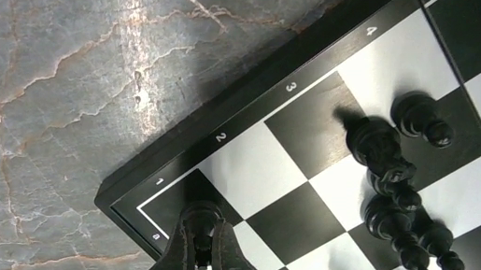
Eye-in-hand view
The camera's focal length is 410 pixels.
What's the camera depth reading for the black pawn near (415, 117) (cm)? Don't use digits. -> fourteen centimetres
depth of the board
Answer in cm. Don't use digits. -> thirteen centimetres
